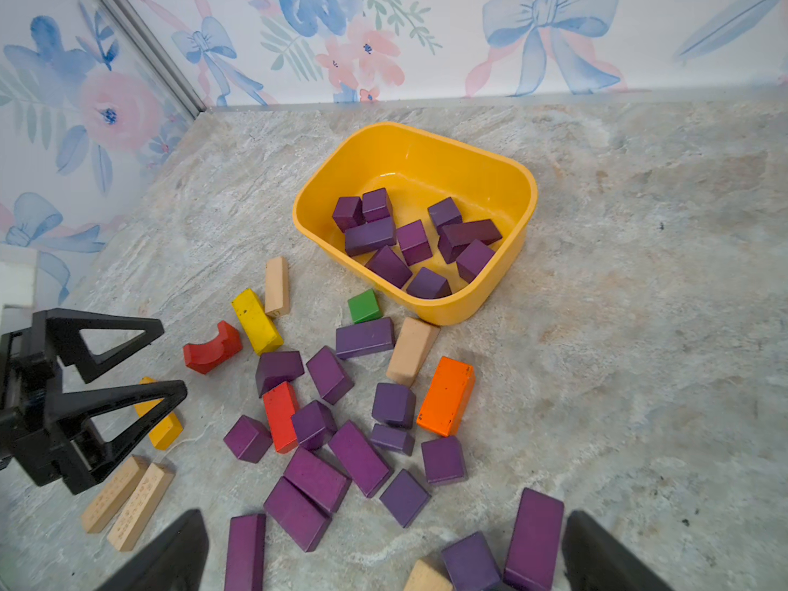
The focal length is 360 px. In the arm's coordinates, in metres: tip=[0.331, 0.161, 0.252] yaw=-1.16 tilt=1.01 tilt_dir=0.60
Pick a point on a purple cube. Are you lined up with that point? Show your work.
Purple cube: pixel (471, 567)
Where the gripper would land if it went straight down: (476, 542)
Offset right in the picture ≈ -0.005 m
Offset up in the picture ≈ -0.015 m
Picture right, in the arm's axes = (cos(yaw), sin(yaw)) = (cos(-1.16), sin(-1.16)) = (0.399, -0.917)
Picture up, in the arm's axes = (-sin(yaw), cos(yaw)) = (0.917, 0.399)
Move = offset right × picture right + offset up × picture up = -0.005 × (0.399, -0.917) + (-0.015) × (0.917, 0.399) = (-0.016, -0.001) m
New position = tip + move = (0.331, 0.161) + (-0.016, -0.001) = (0.315, 0.160) m
Distance to move = √((-0.016)² + (-0.001)²) = 0.016 m
Lined up (within 0.02 m)? 0.016 < 0.02, so yes
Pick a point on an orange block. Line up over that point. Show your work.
Orange block: pixel (446, 400)
Where the gripper would land if it went straight down: (476, 542)
Offset right in the picture ≈ -0.015 m
Offset up in the picture ≈ 0.100 m
Picture right, in the arm's axes = (cos(yaw), sin(yaw)) = (cos(-1.16), sin(-1.16)) = (0.399, -0.917)
Picture up, in the arm's axes = (-sin(yaw), cos(yaw)) = (0.917, 0.399)
Move = offset right × picture right + offset up × picture up = -0.015 × (0.399, -0.917) + 0.100 × (0.917, 0.399) = (0.086, 0.054) m
New position = tip + move = (0.331, 0.161) + (0.086, 0.054) = (0.417, 0.215) m
Distance to move = √(0.086² + 0.054²) = 0.102 m
Already lined up (within 0.02 m)? 0.102 ≥ 0.02, so no
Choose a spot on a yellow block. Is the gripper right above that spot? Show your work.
Yellow block: pixel (256, 321)
Where the gripper would land if it went straight down: (476, 542)
Offset right in the picture ≈ -0.243 m
Offset up in the picture ≈ 0.217 m
Picture right, in the arm's axes = (cos(yaw), sin(yaw)) = (cos(-1.16), sin(-1.16)) = (0.399, -0.917)
Picture up, in the arm's axes = (-sin(yaw), cos(yaw)) = (0.917, 0.399)
Move = offset right × picture right + offset up × picture up = -0.243 × (0.399, -0.917) + 0.217 × (0.917, 0.399) = (0.102, 0.309) m
New position = tip + move = (0.331, 0.161) + (0.102, 0.309) = (0.433, 0.470) m
Distance to move = √(0.102² + 0.309²) = 0.325 m
Lined up (within 0.02 m)? 0.325 ≥ 0.02, so no
